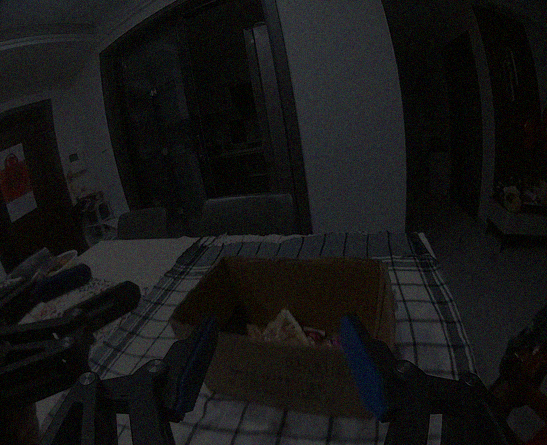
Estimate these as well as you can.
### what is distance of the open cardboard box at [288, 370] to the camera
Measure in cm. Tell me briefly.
Its depth is about 20.6 centimetres.

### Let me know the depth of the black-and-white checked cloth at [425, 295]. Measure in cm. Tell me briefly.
40.0 centimetres or so.

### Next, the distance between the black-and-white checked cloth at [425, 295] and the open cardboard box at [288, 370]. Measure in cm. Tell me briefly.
About 34.1 centimetres, straight-line.

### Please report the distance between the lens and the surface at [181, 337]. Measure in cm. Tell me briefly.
About 24.2 centimetres from the camera.

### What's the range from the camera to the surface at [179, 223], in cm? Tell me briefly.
Maybe 201.6 centimetres.

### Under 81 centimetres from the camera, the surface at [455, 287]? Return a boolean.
False

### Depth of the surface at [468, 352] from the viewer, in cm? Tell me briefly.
That's 25.3 centimetres.

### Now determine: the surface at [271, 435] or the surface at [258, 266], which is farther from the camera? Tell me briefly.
The surface at [258, 266] is the farther one.

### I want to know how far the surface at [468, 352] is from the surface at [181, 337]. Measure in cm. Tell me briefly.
About 40.7 centimetres.

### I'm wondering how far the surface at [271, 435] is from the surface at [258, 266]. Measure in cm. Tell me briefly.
Roughly 23.3 centimetres in a straight line.

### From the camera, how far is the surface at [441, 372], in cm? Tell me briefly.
Approximately 24.5 centimetres.

